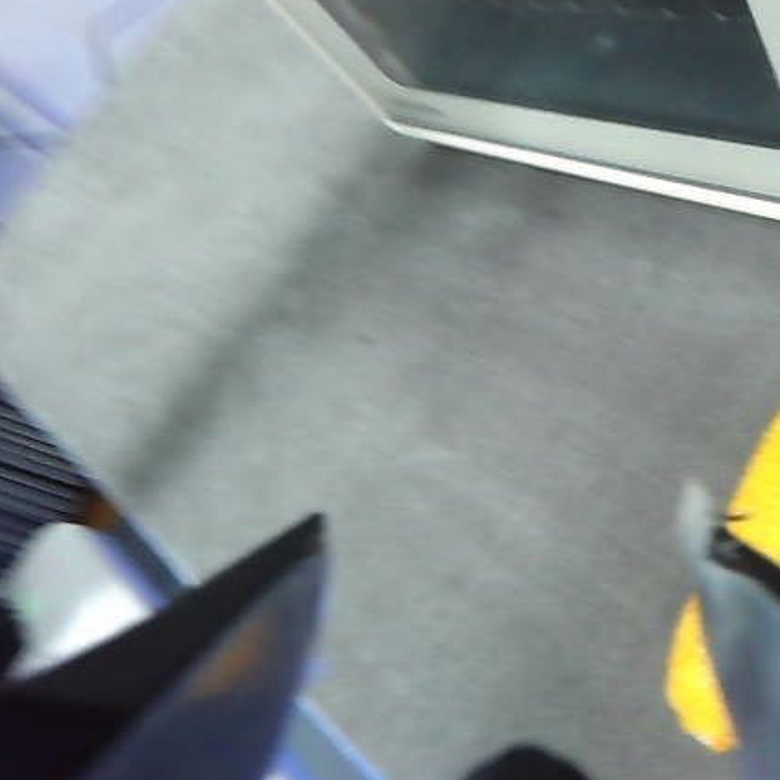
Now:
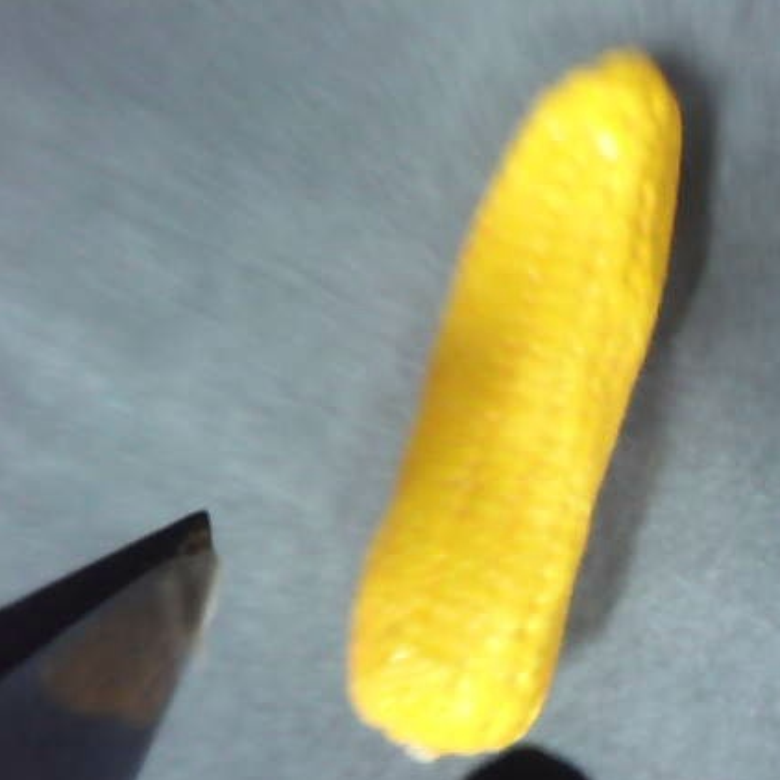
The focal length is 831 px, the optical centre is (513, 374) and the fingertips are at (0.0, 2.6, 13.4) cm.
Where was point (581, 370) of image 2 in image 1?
out of view
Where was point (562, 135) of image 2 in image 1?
out of view
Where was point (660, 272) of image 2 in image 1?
out of view
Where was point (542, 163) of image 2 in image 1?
out of view
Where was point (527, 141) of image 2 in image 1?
out of view
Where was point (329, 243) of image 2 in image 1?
[678, 459]
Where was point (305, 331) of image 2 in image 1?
[657, 508]
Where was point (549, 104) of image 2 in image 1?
out of view
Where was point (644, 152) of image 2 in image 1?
out of view
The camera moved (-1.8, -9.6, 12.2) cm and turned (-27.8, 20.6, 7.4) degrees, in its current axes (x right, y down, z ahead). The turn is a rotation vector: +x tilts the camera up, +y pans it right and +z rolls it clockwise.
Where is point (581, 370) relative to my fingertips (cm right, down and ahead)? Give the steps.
In image 1: out of view, so can't triangulate
Depth by eye ~ 14.8 cm
Right of the camera = (x - centre x) * depth / focal length = (581 - 513) * 14.8 / 831 = 1.2 cm
Down from the camera = (y - centre y) * depth / focal length = (370 - 374) * 14.8 / 831 = -0.1 cm
Offset = (right, down, depth) - fingertips = (1.2, -0.1, 14.8) - (0.0, 2.6, 13.4) = (1.2, -2.7, 1.4) cm
Would the fingertips close on that exact spot? no
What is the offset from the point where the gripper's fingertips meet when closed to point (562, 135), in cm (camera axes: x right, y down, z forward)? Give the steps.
In image 1: out of view, so can't triangulate
Depth by eye ~ 15.1 cm
Right of the camera = (x - centre x) * depth / focal length = (562 - 513) * 15.1 / 831 = 0.9 cm
Down from the camera = (y - centre y) * depth / focal length = (135 - 374) * 15.1 / 831 = -4.3 cm
Offset = (right, down, depth) - fingertips = (0.9, -4.3, 15.1) - (0.0, 2.6, 13.4) = (0.9, -6.9, 1.7) cm
Would the fingertips close on that exact spot? no
